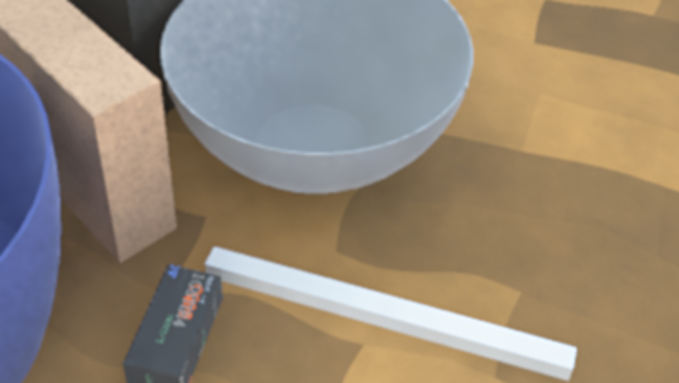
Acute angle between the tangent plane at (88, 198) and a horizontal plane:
90°
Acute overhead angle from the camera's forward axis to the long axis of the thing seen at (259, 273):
76°
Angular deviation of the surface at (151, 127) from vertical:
0°
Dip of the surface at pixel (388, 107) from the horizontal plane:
44°
